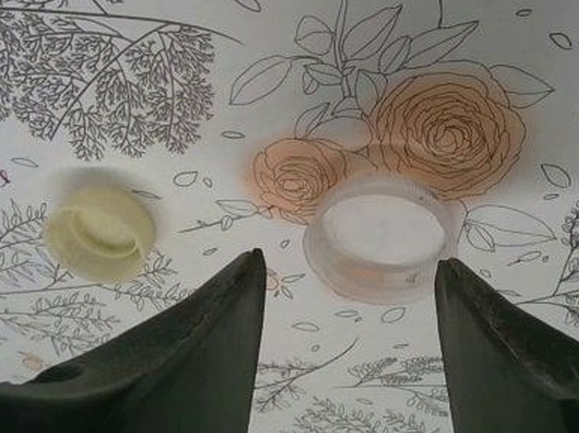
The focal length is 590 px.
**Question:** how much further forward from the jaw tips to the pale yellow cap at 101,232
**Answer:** 0.027m.

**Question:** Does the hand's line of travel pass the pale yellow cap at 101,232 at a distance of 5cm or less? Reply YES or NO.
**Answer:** NO.

